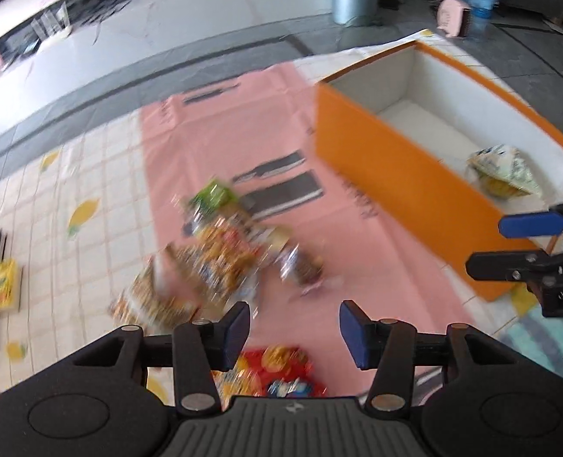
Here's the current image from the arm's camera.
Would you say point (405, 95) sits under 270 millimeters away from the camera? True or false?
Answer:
False.
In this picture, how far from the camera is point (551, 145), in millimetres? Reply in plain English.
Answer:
Estimated at 303 millimeters.
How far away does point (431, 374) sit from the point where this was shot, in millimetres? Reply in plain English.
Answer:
I'd estimate 264 millimeters.
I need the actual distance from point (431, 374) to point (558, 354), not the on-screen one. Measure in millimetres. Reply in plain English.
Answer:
roughly 174 millimeters
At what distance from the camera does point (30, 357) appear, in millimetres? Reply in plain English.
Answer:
Approximately 292 millimeters.
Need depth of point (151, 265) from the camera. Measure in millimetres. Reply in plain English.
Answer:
Roughly 311 millimeters from the viewpoint.
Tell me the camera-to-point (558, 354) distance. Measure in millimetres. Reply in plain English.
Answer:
About 247 millimeters.
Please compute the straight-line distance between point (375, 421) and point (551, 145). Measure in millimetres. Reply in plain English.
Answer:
Straight line: 442 millimeters.
